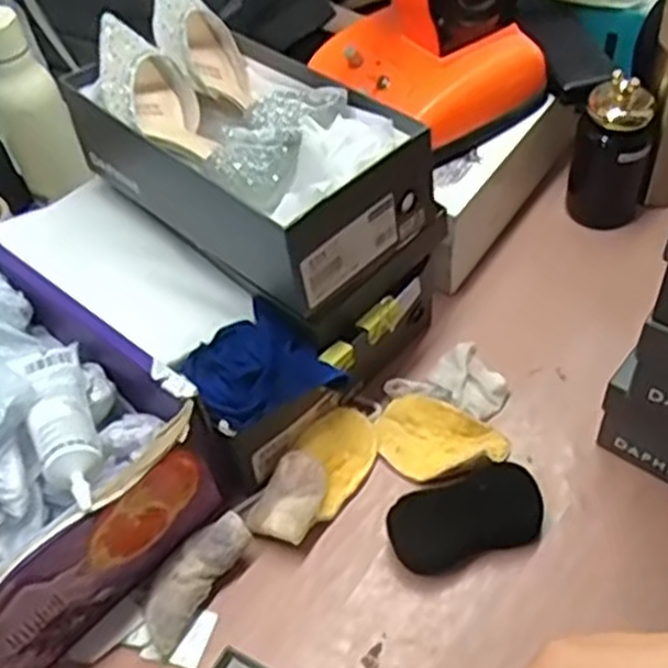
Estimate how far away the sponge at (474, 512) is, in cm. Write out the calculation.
Edge pixels: (390, 543), (541, 491)
Actual size ≈ 13.1 cm
Size in pixels = √((541 − 390)² + (543 − 491)²) = 160 px
Focal length ≈ 820 px
Distance = focal length × actual size ÷ size in pixels = 820 × 13.1 ÷ 160 = 67.1 cm
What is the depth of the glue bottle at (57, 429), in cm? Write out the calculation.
Edge pixels: (43, 352), (83, 511)
Actual size ≈ 11.9 cm
Size in pixels = √((83 − 43)² + (511 − 352)²) = 164 px
Distance = focal length × actual size ÷ size in pixels = 820 × 11.9 ÷ 164 = 59.5 cm
